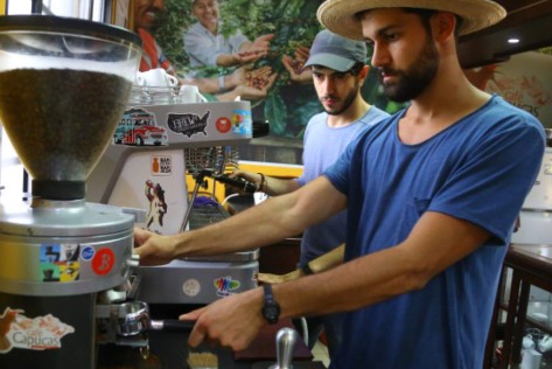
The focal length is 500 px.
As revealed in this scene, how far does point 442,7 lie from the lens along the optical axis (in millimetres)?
1181

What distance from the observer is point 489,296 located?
1.10 m

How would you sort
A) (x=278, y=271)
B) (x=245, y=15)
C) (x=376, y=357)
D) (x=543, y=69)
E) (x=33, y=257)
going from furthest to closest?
1. (x=543, y=69)
2. (x=245, y=15)
3. (x=278, y=271)
4. (x=376, y=357)
5. (x=33, y=257)

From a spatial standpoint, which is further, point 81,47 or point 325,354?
point 325,354

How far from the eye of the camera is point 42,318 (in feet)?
2.02

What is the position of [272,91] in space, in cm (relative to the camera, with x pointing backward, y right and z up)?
(-452, -3, 85)

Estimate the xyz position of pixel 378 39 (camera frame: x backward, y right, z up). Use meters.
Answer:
(-1.20, 0.25, 0.35)

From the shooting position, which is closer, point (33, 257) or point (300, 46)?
point (33, 257)

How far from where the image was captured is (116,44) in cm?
69

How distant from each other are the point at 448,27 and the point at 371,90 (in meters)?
3.56

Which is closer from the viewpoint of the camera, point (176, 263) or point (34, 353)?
point (34, 353)

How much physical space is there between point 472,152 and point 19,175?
1383mm

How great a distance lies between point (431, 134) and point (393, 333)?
45cm

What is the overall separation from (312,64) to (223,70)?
243 cm

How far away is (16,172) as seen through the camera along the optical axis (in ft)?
5.16

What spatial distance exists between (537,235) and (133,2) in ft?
14.6

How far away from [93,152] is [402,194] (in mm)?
707

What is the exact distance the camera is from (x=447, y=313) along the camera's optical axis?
1.05 m

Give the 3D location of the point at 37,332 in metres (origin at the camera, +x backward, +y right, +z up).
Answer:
(-0.62, -0.30, -0.19)

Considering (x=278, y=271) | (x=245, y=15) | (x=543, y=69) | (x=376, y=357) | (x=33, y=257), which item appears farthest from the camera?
(x=543, y=69)

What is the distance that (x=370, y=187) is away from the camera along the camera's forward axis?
1257 millimetres

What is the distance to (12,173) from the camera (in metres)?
1.50

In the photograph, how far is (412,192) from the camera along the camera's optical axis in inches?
44.5
